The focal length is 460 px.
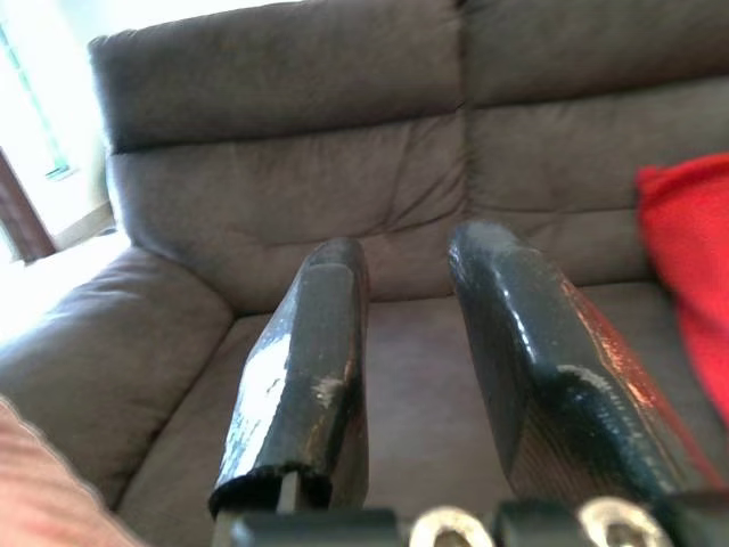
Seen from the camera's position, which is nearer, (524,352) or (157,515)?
(524,352)

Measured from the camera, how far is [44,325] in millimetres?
657

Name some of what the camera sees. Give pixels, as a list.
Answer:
- seat cushion (423,375)

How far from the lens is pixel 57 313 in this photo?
0.687 m

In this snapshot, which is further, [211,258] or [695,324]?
[211,258]

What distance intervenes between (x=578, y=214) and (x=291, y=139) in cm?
51.2

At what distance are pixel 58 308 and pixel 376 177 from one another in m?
0.549

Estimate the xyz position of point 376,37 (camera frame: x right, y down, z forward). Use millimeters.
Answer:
(23, -364, 735)

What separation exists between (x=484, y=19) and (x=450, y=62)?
82mm

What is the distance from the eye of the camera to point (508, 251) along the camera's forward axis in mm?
74

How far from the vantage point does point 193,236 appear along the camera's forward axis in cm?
82.3

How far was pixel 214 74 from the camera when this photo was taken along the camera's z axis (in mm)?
773

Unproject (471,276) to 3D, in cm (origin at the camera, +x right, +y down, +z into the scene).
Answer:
(1.9, 0.2, 8.1)

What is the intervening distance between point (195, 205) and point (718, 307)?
791 mm

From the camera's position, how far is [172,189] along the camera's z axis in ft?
2.696

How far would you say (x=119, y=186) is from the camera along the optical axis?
85.8 centimetres

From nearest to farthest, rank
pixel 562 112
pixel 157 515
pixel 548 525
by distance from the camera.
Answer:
pixel 548 525, pixel 157 515, pixel 562 112

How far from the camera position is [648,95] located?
75.5cm
